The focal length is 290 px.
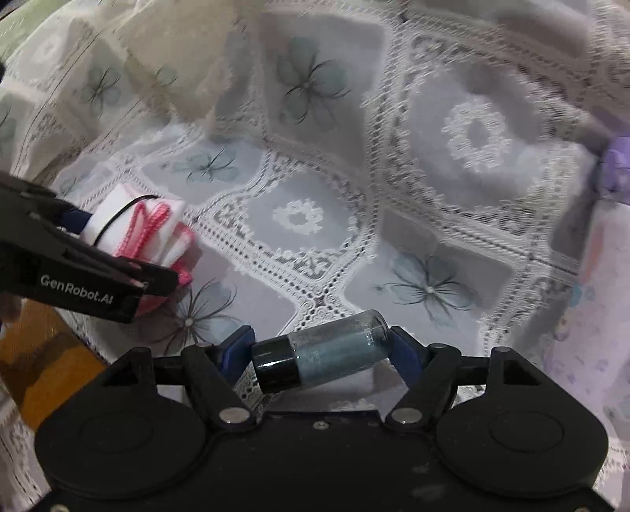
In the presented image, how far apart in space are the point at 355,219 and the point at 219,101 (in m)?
0.192

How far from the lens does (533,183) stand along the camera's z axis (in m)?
0.145

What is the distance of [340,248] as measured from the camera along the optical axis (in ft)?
0.763

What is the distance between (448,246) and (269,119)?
18.3 cm

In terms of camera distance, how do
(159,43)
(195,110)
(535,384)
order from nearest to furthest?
(535,384), (159,43), (195,110)

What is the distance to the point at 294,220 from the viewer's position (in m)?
0.249

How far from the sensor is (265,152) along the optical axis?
27.3 centimetres

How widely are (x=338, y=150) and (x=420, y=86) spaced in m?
0.079

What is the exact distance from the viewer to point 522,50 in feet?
0.352

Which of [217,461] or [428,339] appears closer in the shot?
[217,461]

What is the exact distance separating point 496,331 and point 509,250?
68 millimetres

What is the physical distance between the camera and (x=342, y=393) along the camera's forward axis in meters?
0.159

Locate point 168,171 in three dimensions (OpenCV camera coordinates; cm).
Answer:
(-16.3, -9.3, 27.1)

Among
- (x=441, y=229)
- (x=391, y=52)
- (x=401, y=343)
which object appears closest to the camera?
(x=401, y=343)

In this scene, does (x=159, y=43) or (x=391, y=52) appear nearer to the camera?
(x=391, y=52)

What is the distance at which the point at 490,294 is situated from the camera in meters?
0.189

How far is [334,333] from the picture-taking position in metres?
0.128

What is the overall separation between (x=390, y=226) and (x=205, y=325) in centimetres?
15.0

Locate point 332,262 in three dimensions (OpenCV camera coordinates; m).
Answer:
(0.007, 0.002, 0.223)

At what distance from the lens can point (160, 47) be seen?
22.6 centimetres

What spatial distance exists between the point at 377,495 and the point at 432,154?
175 millimetres

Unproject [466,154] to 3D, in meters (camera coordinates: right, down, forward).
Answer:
(0.088, -0.064, 0.157)

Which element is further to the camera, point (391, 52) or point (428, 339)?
point (428, 339)
